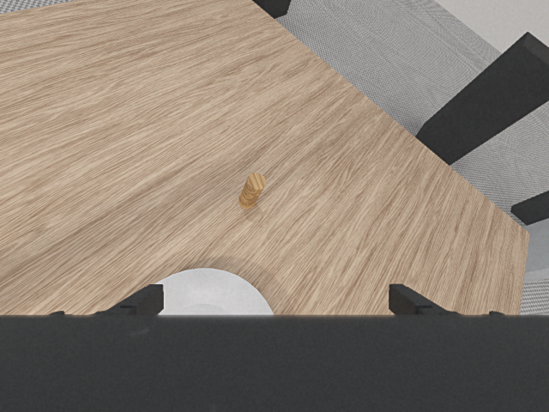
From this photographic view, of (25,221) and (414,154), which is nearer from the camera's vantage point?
(25,221)

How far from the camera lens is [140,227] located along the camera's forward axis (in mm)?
391

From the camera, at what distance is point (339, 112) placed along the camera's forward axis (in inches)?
26.21

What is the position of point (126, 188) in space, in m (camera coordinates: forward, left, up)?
(0.410, 0.229, 0.027)

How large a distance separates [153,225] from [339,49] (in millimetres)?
2170

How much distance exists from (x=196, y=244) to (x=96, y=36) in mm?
473

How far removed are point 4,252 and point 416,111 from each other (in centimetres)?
231.9

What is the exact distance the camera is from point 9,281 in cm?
31.6

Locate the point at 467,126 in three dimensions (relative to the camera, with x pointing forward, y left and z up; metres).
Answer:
(1.571, -1.140, 0.470)

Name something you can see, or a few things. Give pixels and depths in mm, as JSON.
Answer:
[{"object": "cylinder", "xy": [251, 190], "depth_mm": 409}]

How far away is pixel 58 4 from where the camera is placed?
53.1 cm

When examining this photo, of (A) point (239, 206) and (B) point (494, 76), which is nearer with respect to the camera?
(A) point (239, 206)

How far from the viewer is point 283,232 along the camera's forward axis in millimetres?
463

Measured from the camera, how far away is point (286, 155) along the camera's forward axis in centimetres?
54.4

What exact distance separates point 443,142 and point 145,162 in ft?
6.048

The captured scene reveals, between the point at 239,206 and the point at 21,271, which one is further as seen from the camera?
the point at 239,206

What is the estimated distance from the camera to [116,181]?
0.410 m

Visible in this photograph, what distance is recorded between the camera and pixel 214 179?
1.529 feet
